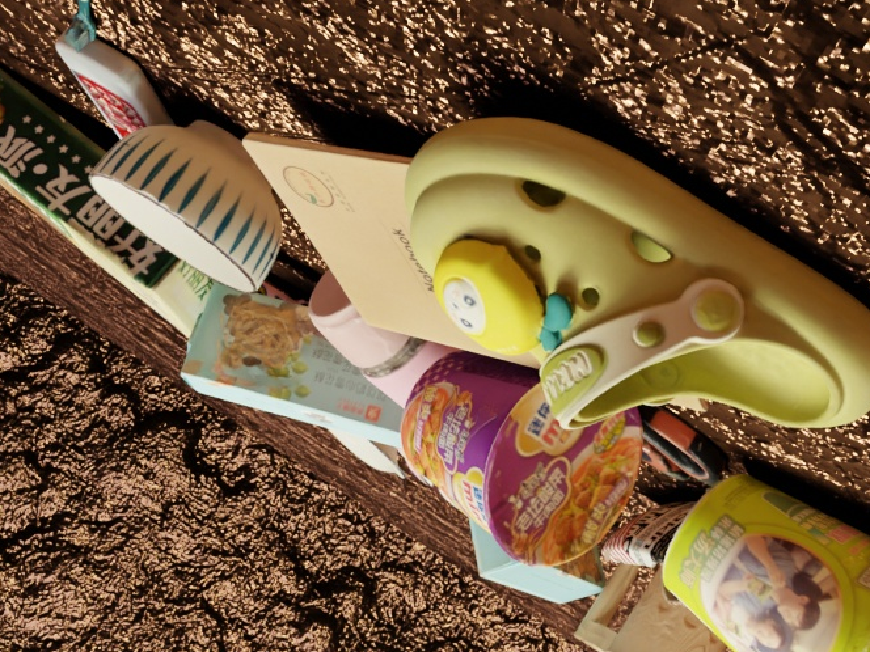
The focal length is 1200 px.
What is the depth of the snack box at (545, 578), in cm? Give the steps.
Edge pixels: (474, 553), (604, 583)
True size ≈ 11.4 cm
Apparent size = √((604 - 474)² + (583 - 553)²) = 133 px
Depth = focal length × true size / apparent size = 1200 × 11.4 / 133 = 102.9 cm
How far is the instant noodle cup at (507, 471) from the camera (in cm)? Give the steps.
Edge pixels: (402, 418), (626, 504)
True size ≈ 13.2 cm
Apparent size = √((626 - 402)² + (504 - 418)²) = 240 px
Depth = focal length × true size / apparent size = 1200 × 13.2 / 240 = 66.0 cm
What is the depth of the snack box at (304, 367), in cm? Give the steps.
Edge pixels: (186, 350), (403, 410)
True size ≈ 16.5 cm
Apparent size = √((403 - 186)² + (410 - 350)²) = 225 px
Depth = focal length × true size / apparent size = 1200 × 16.5 / 225 = 88.0 cm
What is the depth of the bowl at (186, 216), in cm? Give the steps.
Edge pixels: (108, 151), (274, 263)
True size ≈ 11.8 cm
Apparent size = √((274 - 108)² + (263 - 151)²) = 200 px
Depth = focal length × true size / apparent size = 1200 × 11.8 / 200 = 70.8 cm
